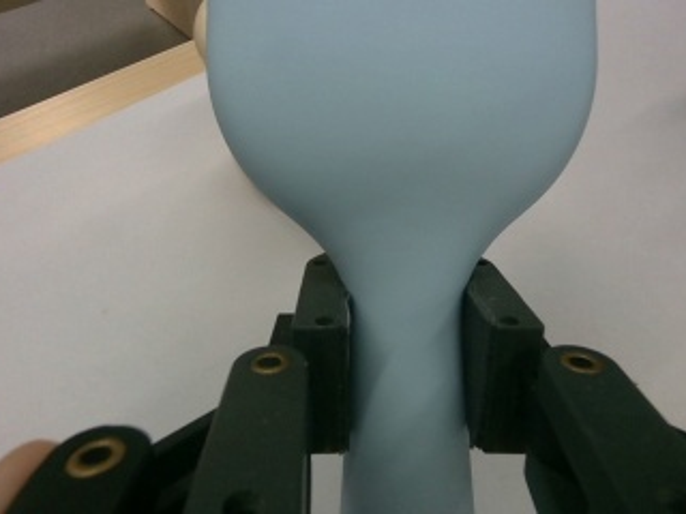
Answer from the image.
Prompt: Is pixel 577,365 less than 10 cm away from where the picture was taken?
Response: yes

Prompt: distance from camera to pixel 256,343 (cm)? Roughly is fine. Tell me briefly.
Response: The estimated depth of pixel 256,343 from the camera is 22 cm.

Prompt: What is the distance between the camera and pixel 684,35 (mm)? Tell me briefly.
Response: The distance from the camera to pixel 684,35 is 361 mm.

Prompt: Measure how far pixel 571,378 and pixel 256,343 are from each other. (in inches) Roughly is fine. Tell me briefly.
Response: distance from pixel 571,378 to pixel 256,343 is roughly 7 in

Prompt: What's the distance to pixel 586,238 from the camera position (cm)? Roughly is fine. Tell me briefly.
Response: The camera sees pixel 586,238 at a depth of 25 cm.

